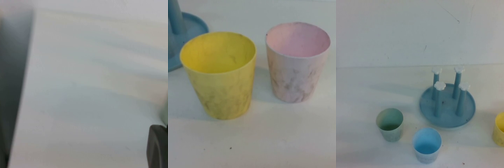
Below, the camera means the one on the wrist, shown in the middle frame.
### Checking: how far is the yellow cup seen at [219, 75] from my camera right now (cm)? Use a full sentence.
Seen from the camera, the yellow cup seen at [219, 75] lies at a depth of 22.5 cm.

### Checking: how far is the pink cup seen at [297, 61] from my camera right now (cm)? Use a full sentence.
Seen from the camera, the pink cup seen at [297, 61] lies at a depth of 25.2 cm.

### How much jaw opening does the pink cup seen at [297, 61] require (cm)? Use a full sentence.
Side to side, the width of the pink cup seen at [297, 61] is about 6.7 cm.

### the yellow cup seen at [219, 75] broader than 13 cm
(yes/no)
no

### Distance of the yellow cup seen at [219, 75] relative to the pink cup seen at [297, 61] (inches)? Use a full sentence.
The distance from the pink cup seen at [297, 61] to the yellow cup seen at [219, 75] is 3.1 in.

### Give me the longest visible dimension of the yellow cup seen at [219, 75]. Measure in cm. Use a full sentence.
The estimate for the length of the yellow cup seen at [219, 75] is 10.2 cm.

